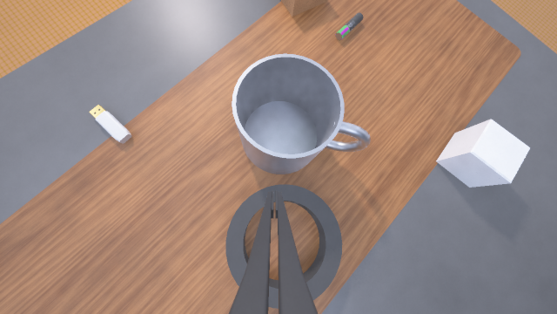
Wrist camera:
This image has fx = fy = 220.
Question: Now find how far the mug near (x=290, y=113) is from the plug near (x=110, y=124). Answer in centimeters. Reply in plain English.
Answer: I'd say 19.0 cm.

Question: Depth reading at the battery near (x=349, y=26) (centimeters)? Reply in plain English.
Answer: It's roughly 27.8 cm from the lens.

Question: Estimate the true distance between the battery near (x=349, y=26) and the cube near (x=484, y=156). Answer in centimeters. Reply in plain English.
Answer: Looks like 20.5 cm.

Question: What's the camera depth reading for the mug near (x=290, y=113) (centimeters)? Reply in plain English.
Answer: The mug near (x=290, y=113) sits about 25.3 cm away.

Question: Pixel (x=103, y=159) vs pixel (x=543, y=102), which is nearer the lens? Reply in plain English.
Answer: Pixel (x=103, y=159) is closest.

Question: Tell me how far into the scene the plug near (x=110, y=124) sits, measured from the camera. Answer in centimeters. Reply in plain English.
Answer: It's about 23.0 cm away.

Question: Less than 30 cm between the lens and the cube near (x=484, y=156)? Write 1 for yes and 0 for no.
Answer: 1

